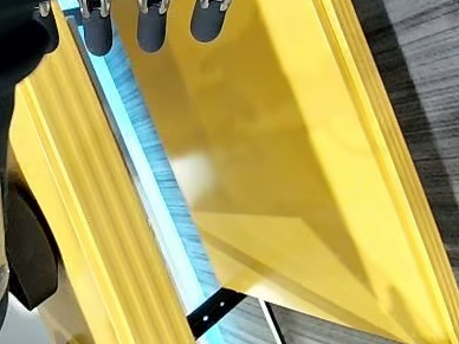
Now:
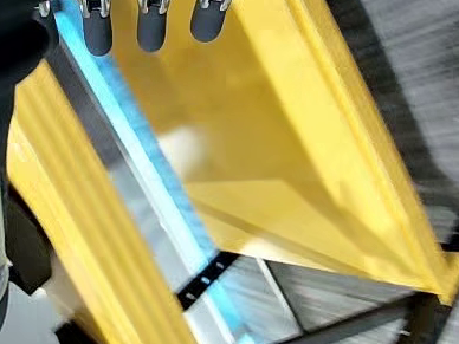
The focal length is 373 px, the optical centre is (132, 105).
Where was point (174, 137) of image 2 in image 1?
[187, 161]
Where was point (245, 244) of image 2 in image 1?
[253, 284]
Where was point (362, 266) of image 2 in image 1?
[380, 323]
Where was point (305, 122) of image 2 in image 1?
[333, 161]
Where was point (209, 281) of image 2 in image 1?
[210, 321]
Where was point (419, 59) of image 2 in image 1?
[453, 109]
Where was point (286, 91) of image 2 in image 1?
[315, 126]
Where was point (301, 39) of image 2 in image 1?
[337, 73]
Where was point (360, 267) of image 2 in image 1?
[378, 324]
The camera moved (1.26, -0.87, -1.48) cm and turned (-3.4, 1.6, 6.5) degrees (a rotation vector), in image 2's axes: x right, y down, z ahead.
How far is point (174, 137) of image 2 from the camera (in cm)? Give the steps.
In image 1: (187, 161)
Lens distortion: small
With the camera's turn undone = (187, 161) rotated by (3.4, -1.6, -6.5) degrees = (181, 133)
Parallax in x = 181 - 174 = 7 px, too small to triangulate
Depth by eye: about 73.1 cm
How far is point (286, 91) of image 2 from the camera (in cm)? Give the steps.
In image 1: (315, 126)
Lens distortion: small
With the camera's turn undone = (315, 126) rotated by (3.4, -1.6, -6.5) degrees = (302, 84)
Parallax in x = 302 - 286 = 16 px
Pixels from centre = 302 - 132 = 170 px
Depth = (focal length * move right - pixels from centre * move ahead) / parallax = (373 * 1.26 - 170 * (-1.48)) / 16 = (469.98 - (-251.6)) / 16 = 721.58 / 16 = 45.1 cm
